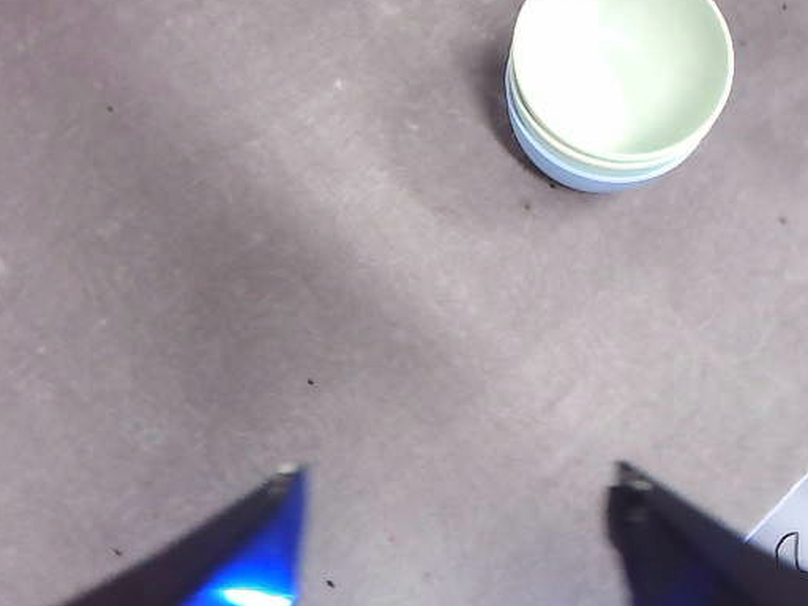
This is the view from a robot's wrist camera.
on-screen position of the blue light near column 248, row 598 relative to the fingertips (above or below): Below.
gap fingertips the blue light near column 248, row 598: 5cm.
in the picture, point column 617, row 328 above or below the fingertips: Above.
